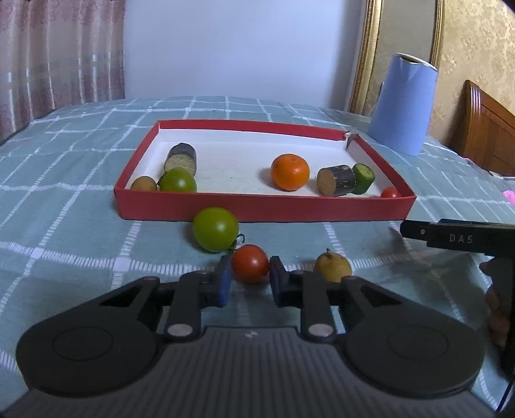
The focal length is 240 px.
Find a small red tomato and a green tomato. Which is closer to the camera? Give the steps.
Small red tomato: pixel (249, 263), depth ~ 14.4 cm
Green tomato: pixel (215, 227), depth ~ 16.8 cm
Depths: 14.4 < 16.8
Closer to the camera: small red tomato
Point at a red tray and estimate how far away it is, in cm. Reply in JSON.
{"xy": [237, 153], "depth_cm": 32.2}
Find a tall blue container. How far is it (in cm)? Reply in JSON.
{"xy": [399, 123], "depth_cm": 43.7}
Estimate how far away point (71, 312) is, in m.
0.06
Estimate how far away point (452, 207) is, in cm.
29.1
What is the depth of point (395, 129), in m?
0.45
